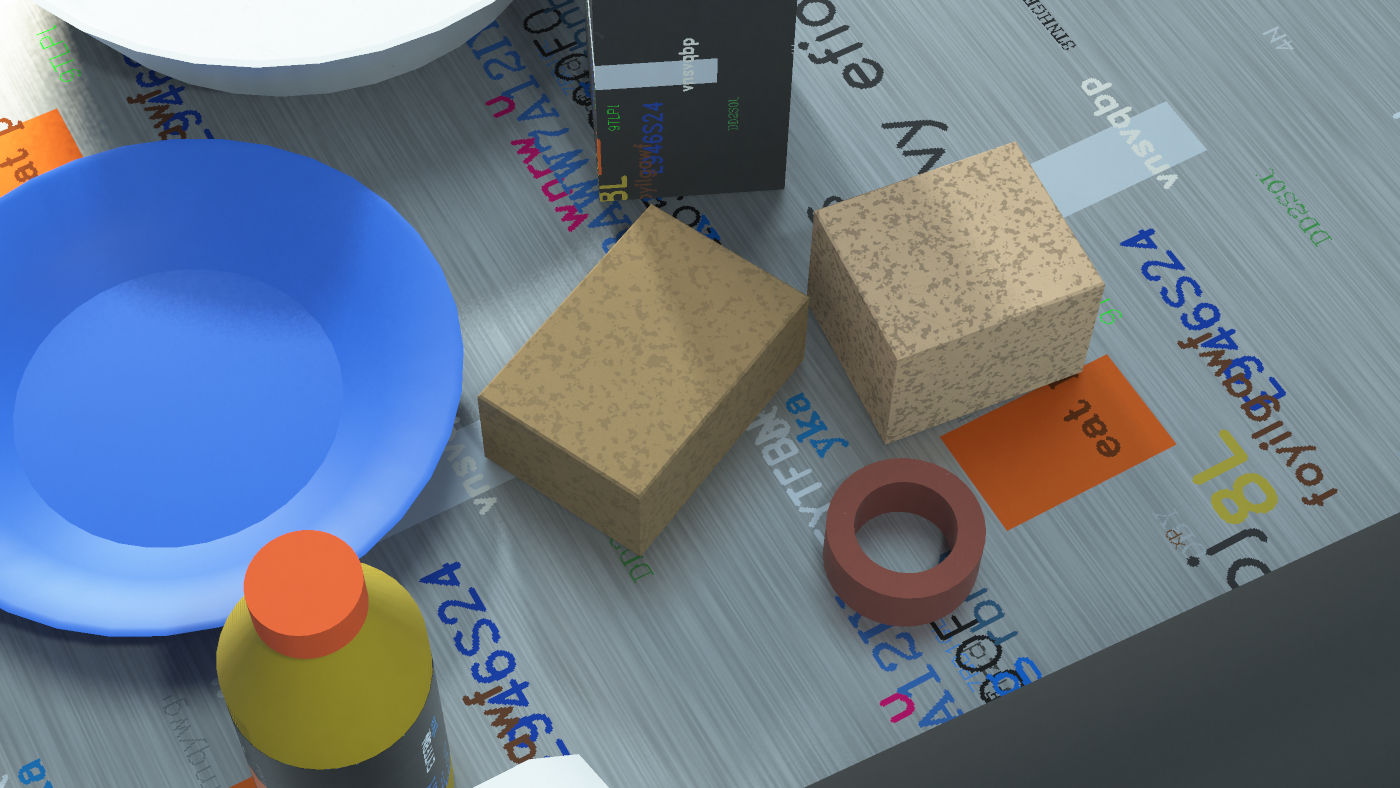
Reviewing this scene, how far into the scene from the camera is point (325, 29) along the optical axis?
87.1cm

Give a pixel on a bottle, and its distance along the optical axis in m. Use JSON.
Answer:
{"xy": [331, 673], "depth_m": 0.621}

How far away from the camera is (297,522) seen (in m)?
0.760

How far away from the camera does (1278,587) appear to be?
0.374 metres

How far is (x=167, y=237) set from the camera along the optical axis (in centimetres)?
81.7

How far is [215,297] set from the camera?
809 mm

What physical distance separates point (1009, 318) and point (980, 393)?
4.1cm

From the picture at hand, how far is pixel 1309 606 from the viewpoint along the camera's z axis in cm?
36.7

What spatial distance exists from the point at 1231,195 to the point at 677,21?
0.213 m

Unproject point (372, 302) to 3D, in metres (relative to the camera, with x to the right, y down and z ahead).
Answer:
(-0.107, -0.030, 0.800)

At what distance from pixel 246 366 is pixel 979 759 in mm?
472

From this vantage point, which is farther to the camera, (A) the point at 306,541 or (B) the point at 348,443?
(B) the point at 348,443

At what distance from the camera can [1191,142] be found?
0.853 meters

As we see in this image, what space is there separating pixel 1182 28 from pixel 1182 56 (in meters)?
0.013

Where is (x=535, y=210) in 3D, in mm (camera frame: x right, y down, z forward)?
(-56, -63, 835)

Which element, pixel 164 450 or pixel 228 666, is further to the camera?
pixel 164 450

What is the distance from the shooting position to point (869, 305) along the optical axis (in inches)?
29.64
